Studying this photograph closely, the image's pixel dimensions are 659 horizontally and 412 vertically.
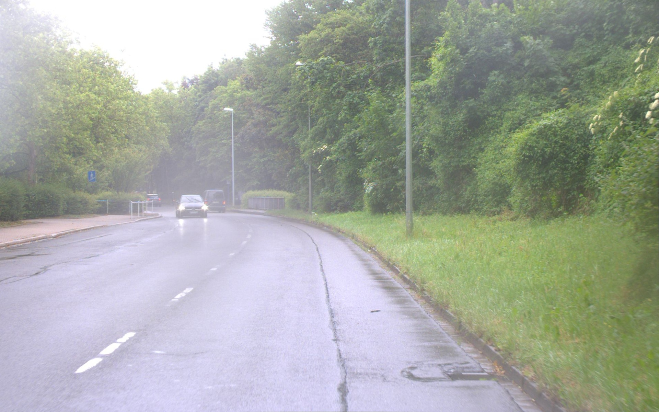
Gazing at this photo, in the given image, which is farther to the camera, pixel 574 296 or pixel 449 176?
pixel 449 176

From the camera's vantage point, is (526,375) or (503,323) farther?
(503,323)

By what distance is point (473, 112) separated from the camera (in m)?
40.4

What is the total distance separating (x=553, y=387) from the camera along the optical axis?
27.4 feet

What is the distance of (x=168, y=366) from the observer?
34.2ft

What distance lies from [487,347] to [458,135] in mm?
29846

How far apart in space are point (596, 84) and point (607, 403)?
3306cm

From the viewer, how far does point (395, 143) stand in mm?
49710

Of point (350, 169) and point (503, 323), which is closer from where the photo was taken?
point (503, 323)

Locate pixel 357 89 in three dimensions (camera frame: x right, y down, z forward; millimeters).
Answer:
(1645, -6051, 63921)

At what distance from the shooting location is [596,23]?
41348 mm

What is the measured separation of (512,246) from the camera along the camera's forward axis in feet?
71.5

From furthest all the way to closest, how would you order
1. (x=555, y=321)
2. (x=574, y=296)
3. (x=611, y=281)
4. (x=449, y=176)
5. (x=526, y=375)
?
(x=449, y=176)
(x=611, y=281)
(x=574, y=296)
(x=555, y=321)
(x=526, y=375)

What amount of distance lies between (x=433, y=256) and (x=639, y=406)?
1542 cm

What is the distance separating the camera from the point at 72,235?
4672 cm

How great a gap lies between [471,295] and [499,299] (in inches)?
51.8

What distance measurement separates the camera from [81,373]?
9.75 m

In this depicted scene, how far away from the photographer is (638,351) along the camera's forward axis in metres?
8.74

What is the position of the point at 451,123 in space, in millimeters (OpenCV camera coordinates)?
(4365, -2740, 41219)

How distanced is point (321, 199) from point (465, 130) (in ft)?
85.9

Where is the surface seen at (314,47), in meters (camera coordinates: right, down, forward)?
(-0.69, -8.44, 64.91)

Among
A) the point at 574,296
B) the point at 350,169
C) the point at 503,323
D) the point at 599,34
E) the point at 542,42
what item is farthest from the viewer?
the point at 350,169

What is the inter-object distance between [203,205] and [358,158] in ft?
53.9
